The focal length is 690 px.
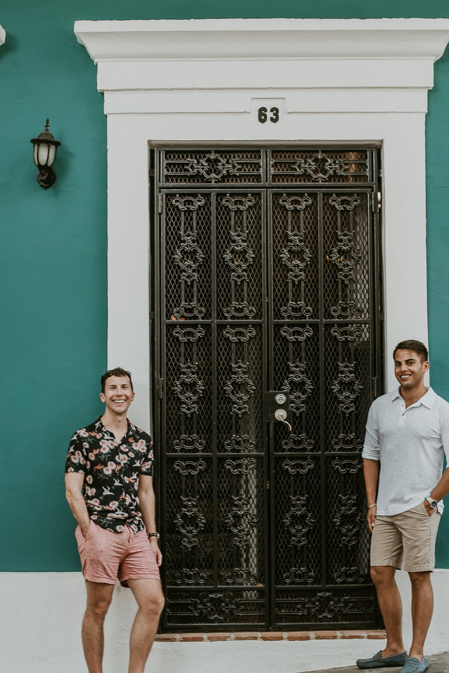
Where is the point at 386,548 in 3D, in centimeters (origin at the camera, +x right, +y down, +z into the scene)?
(99, 130, 414)

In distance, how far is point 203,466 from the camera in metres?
4.59

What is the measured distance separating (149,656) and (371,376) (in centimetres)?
235

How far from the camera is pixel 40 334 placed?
4668 mm

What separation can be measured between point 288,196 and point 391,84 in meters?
0.99

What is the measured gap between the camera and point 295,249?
469 cm

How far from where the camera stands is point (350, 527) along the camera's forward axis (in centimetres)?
455

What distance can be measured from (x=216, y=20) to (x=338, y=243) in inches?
65.3

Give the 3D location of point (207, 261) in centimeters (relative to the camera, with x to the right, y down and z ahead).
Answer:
(-12, -51, 470)

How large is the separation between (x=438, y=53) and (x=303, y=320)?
1.99 meters

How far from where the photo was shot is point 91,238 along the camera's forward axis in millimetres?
4690

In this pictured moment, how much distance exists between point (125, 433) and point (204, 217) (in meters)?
1.56

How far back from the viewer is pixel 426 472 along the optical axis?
160 inches

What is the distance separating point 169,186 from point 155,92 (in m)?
0.62

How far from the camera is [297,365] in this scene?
4.61 meters

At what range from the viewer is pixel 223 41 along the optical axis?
4670 millimetres

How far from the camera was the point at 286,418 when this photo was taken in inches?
180

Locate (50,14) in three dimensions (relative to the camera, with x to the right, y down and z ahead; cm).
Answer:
(-118, -218, 482)
